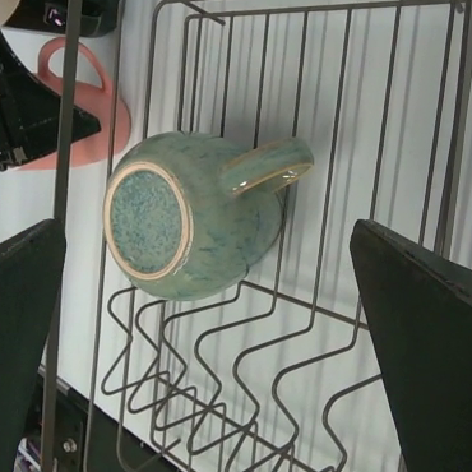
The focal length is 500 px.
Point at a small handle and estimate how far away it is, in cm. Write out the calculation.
Location: (272, 166)
Endpoints: (222, 185), (311, 152)
Span in pixels = √((311 − 222)² + (185 − 152)²) = 95 px
Physical span ≈ 5.4 cm
Depth = focal length × physical span / span in pixels = 500 × 5.4 / 95 = 28.4 cm
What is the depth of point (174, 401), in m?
0.434
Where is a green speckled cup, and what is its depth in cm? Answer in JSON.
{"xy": [193, 204], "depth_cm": 27.4}
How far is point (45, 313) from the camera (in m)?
0.132
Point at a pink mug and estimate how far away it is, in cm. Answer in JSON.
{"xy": [93, 98], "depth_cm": 42.9}
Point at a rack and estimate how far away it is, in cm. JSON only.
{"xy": [339, 49], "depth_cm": 32.5}
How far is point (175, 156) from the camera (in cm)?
28.5
